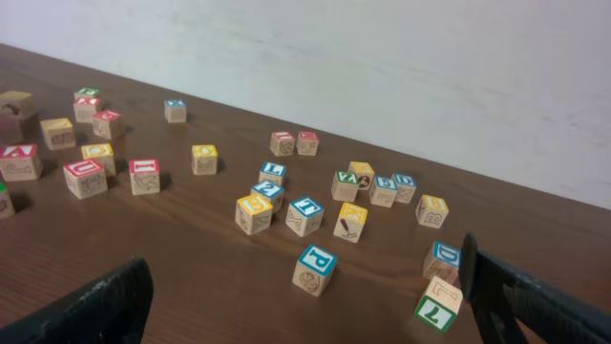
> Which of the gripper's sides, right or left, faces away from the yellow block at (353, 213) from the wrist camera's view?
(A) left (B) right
A
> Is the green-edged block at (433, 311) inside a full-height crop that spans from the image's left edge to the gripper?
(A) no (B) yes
A
